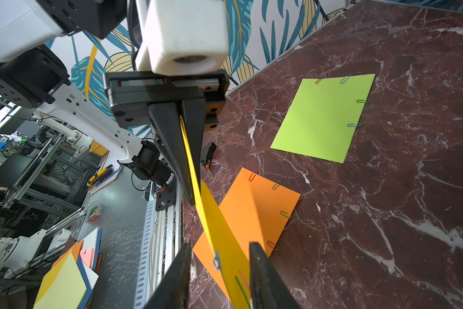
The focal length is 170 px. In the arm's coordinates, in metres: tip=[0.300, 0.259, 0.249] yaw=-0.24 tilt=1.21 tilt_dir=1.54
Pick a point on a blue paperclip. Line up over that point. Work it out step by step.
Blue paperclip: at (219, 267)
Spot straight below the gripper: (297, 287)
Gap right in the image ≈ -0.005 m
Gap up in the image ≈ -0.006 m (as if seen from straight overhead; perspective puts the point's pixel above the landing spot)
Image right, in the arm's axes = (cos(yaw), sin(yaw)) = (cos(-0.24), sin(-0.24)) = (0.971, -0.238)
Image up, in the arm's axes = (-sin(yaw), cos(yaw)) = (0.238, 0.971)
Move = gap right × image right + gap up × image up = -0.005 × (0.971, -0.238) + (-0.006) × (0.238, 0.971) = (-0.006, -0.005) m
Target = tip + move = (0.300, 0.259) + (-0.006, -0.005) = (0.294, 0.254) m
Length of the move = √((-0.006)² + (-0.005)²) = 0.008 m
Lined up before moving (within 0.02 m)? 0.008 < 0.02, so yes
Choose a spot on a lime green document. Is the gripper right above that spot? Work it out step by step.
Lime green document: at (314, 133)
Spot straight below the gripper: (297, 287)
Gap right in the image ≈ 0.103 m
Gap up in the image ≈ 0.248 m
Image right, in the arm's axes = (cos(yaw), sin(yaw)) = (cos(-0.24), sin(-0.24)) = (0.971, -0.238)
Image up, in the arm's axes = (-sin(yaw), cos(yaw)) = (0.238, 0.971)
Move = gap right × image right + gap up × image up = 0.103 × (0.971, -0.238) + 0.248 × (0.238, 0.971) = (0.159, 0.216) m
Target = tip + move = (0.300, 0.259) + (0.159, 0.216) = (0.459, 0.475) m
Length of the move = √(0.159² + 0.216²) = 0.268 m
Lined up (within 0.02 m)? 0.268 ≥ 0.02, so no
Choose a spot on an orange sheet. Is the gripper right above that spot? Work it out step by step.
Orange sheet: at (253, 204)
Spot straight below the gripper: (297, 287)
Gap right in the image ≈ -0.053 m
Gap up in the image ≈ 0.133 m
Image right, in the arm's axes = (cos(yaw), sin(yaw)) = (cos(-0.24), sin(-0.24)) = (0.971, -0.238)
Image up, in the arm's axes = (-sin(yaw), cos(yaw)) = (0.238, 0.971)
Move = gap right × image right + gap up × image up = -0.053 × (0.971, -0.238) + 0.133 × (0.238, 0.971) = (-0.020, 0.142) m
Target = tip + move = (0.300, 0.259) + (-0.020, 0.142) = (0.280, 0.401) m
Length of the move = √((-0.020)² + 0.142²) = 0.143 m
Lined up (within 0.02 m)? 0.143 ≥ 0.02, so no
